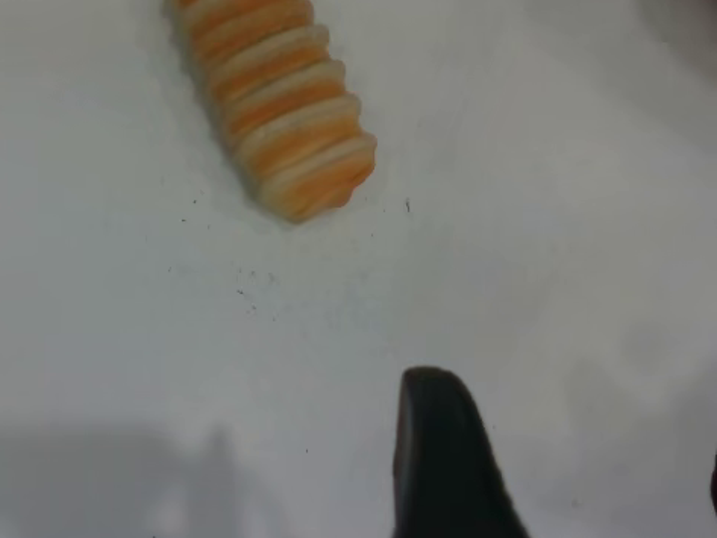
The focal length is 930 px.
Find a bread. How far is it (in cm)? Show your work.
Location: (287, 117)
Edges: (203, 91), (328, 39)
Span in pixels = √((328 - 203)² + (91 - 39)²) = 135 px
True span ≈ 6.2 cm
Distance = focal length × true span / span in pixels = 930 × 6.2 / 135 = 42.7 cm
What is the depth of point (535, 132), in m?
0.464
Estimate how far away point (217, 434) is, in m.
0.408
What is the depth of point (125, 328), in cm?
41.2
